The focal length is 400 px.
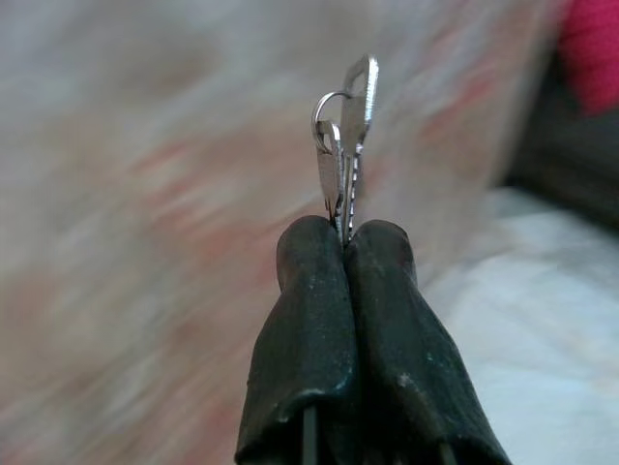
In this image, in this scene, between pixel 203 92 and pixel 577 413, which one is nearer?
pixel 203 92

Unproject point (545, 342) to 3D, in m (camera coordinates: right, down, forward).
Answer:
(0.549, 0.263, 0.912)

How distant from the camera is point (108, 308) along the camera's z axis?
24.0 cm

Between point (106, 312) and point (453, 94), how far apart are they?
392 millimetres

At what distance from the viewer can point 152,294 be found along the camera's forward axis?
259 mm

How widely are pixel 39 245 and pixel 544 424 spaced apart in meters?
0.948

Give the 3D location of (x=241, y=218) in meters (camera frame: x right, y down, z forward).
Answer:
(-0.052, -0.009, 0.284)

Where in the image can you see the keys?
[345,135]

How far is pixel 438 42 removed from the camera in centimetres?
35.9

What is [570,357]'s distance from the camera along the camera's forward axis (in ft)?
2.916

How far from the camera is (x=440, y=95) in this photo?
40.9 centimetres

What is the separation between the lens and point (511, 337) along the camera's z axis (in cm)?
91.8

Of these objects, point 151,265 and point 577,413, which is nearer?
point 151,265

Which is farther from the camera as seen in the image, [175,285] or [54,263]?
[175,285]

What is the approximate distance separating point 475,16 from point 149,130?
13.60 inches

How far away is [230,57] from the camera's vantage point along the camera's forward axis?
21.7 centimetres

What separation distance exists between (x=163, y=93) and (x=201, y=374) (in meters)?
0.241

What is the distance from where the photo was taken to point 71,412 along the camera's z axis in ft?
0.841
